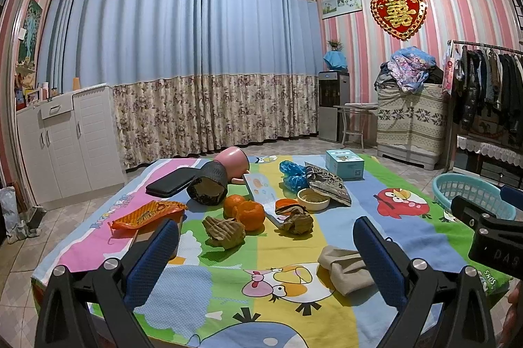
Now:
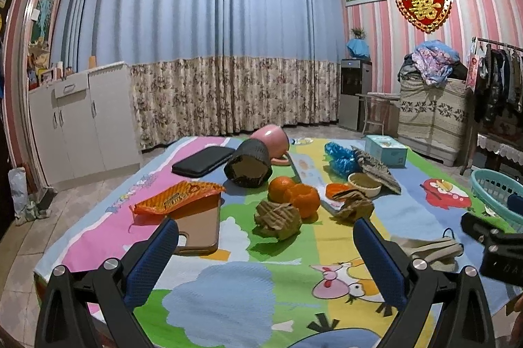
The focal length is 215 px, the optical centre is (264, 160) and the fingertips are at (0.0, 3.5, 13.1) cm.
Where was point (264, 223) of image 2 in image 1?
[210, 234]
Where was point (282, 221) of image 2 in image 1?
[224, 233]
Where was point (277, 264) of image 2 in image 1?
[220, 268]
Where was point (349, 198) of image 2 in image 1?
[291, 212]
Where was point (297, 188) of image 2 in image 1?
[244, 205]
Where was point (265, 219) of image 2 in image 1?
[210, 231]
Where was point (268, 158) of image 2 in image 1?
[226, 178]
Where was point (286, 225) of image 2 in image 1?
[228, 237]
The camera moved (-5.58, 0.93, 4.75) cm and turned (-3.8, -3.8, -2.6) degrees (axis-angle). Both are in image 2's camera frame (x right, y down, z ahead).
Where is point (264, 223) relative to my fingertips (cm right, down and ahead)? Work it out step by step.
Match in image 1: (210, 234)
Lens distortion: too large to triangulate
Depth ≈ 21.9 cm
Right of the camera ≈ 0.1 cm
Down from the camera ≈ 6.6 cm
From the fingertips = (right, down, depth) − fingertips = (0.1, 6.6, 21.9) − (0.0, 3.5, 13.1) = (0.1, 3.1, 8.8) cm
Between the fingers? no
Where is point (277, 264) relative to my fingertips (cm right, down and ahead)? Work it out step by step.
Match in image 1: (220, 268)
Lens distortion: too large to triangulate
Depth ≈ 18.2 cm
Right of the camera ≈ 1.2 cm
Down from the camera ≈ 9.7 cm
From the fingertips = (right, down, depth) − fingertips = (1.2, 9.7, 18.2) − (0.0, 3.5, 13.1) = (1.2, 6.2, 5.1) cm
Between the fingers? no
